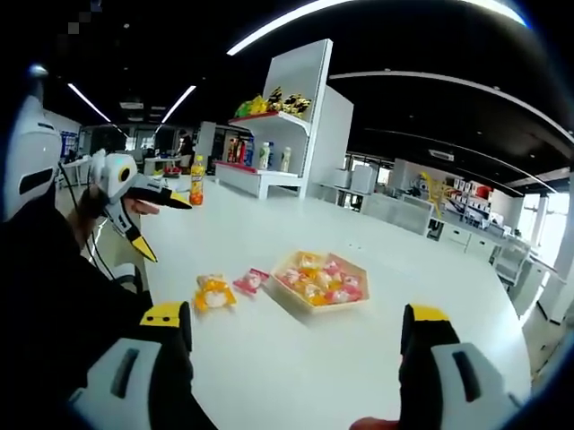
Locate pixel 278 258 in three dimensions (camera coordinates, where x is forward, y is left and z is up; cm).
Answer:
(47.3, 4.3, -10.9)

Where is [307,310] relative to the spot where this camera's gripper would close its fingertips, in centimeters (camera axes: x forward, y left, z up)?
(17.5, -1.0, -11.1)

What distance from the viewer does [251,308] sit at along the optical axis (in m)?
0.29

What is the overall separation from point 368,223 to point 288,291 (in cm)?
80.2

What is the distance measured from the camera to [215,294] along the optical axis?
0.886 feet

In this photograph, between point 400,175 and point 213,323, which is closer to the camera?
point 213,323

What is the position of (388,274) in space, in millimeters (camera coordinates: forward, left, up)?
(467, -263, -165)

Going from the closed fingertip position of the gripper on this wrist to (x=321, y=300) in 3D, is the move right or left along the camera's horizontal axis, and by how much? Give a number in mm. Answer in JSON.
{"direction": "right", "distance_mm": 35}

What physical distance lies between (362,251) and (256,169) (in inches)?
28.96

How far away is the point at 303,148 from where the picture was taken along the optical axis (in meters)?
1.24

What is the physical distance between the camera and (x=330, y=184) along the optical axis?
2948 mm

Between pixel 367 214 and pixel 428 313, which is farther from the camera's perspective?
pixel 367 214

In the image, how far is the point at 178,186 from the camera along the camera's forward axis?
1.05 metres

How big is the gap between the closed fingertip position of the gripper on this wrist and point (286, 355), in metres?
0.16

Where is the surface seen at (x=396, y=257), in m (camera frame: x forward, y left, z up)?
(0.589, -0.359, -0.148)

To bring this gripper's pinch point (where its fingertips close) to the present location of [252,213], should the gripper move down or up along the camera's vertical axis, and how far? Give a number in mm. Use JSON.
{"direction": "up", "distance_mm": 65}

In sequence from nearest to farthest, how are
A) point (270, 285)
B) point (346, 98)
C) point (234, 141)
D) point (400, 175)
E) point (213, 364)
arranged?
point (213, 364) → point (270, 285) → point (234, 141) → point (346, 98) → point (400, 175)

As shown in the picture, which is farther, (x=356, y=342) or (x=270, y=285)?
(x=270, y=285)

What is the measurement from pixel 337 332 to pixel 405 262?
425mm

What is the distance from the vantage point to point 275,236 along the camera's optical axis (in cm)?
60.7

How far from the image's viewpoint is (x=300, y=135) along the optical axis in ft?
4.03

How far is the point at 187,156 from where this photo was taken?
4.75 m

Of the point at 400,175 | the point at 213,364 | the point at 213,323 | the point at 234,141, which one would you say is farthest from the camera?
the point at 400,175

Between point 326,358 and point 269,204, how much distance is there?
86.1 centimetres

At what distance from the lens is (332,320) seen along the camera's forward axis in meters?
0.29

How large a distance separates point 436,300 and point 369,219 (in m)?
0.78

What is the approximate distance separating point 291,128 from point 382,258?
41.57 inches
